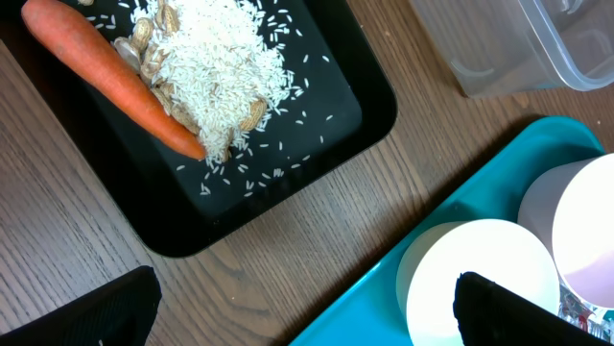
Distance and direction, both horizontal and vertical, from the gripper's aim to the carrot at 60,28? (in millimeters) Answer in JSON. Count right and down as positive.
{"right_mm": -145, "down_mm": -69}
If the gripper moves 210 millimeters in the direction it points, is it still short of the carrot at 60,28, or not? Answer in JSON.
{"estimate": false}
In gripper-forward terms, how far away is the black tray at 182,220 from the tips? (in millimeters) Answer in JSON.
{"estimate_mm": 118}
